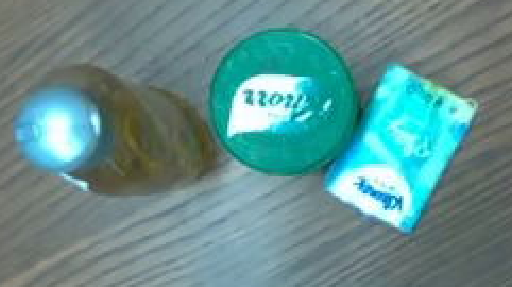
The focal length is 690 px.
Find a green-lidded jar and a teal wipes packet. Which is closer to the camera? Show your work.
Green-lidded jar: at (285, 100), depth ≈ 29.9 cm
Teal wipes packet: at (383, 179), depth ≈ 35.2 cm
Depths: 29.9 < 35.2
Closer to the camera: green-lidded jar
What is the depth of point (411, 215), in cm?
34.9
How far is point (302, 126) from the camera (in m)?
0.298
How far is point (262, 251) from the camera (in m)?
0.389
